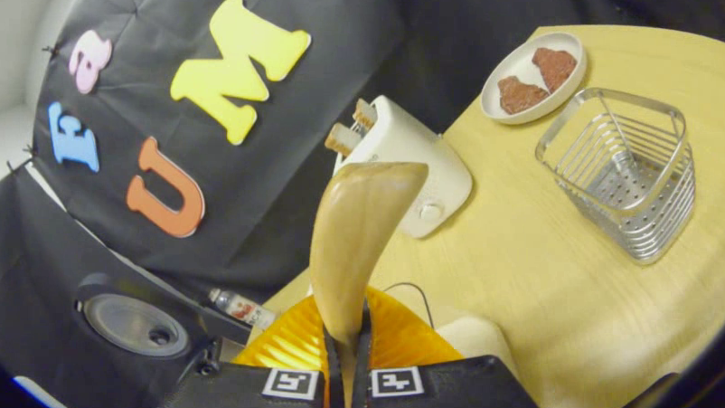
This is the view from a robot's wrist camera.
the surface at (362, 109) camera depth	44.5 cm
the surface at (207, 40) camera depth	56.9 cm
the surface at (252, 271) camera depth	91.1 cm
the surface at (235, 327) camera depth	97.3 cm
